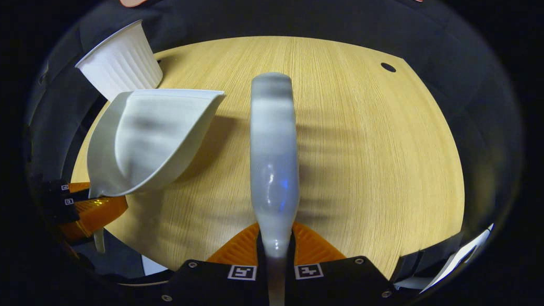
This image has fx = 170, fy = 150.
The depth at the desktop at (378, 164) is 19.8 cm.
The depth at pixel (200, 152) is 21.6 cm.
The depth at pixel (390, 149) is 20.8 cm.
